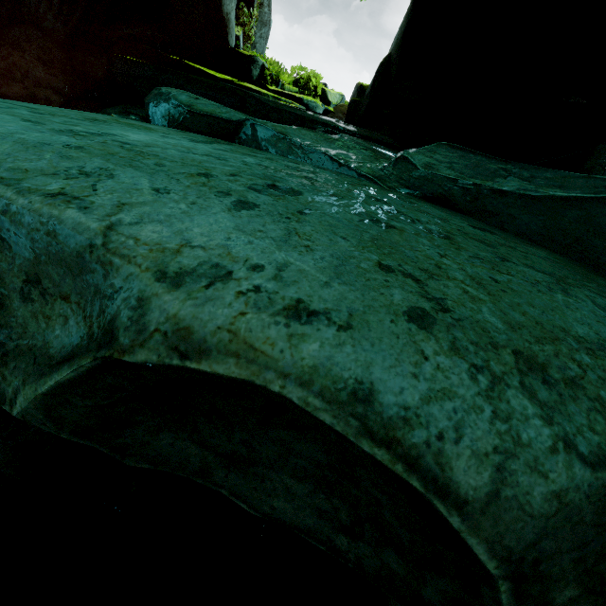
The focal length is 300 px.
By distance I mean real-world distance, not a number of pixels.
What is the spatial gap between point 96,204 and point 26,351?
1.73 ft

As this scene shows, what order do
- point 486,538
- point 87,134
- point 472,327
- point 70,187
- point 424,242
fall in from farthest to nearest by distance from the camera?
point 87,134
point 424,242
point 70,187
point 472,327
point 486,538

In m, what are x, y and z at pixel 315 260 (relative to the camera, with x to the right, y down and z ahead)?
(0.04, -0.13, 0.92)

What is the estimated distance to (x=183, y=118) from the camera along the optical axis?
3.78m

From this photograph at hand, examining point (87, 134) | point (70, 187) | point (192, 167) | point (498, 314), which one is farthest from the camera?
point (87, 134)

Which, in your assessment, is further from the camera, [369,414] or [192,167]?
[192,167]

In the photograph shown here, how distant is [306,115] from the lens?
591cm

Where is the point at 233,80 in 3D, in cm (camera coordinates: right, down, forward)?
(-210, -674, 916)

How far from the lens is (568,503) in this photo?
626mm

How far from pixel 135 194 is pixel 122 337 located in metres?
0.54

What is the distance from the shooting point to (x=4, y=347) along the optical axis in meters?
1.00

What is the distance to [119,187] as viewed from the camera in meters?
1.06

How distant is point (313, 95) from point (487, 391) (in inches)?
619

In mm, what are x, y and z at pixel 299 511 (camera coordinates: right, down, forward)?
(-12, 749, 1087)

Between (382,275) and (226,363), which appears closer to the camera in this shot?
(226,363)

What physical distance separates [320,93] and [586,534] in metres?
15.1

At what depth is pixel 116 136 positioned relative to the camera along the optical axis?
5.62ft

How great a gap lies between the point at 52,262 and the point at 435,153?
9.76 feet

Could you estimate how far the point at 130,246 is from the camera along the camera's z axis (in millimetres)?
860

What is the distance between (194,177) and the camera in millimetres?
1282

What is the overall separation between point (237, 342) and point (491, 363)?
630 millimetres

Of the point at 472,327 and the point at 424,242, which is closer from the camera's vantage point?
the point at 472,327

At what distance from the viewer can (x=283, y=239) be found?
99 cm
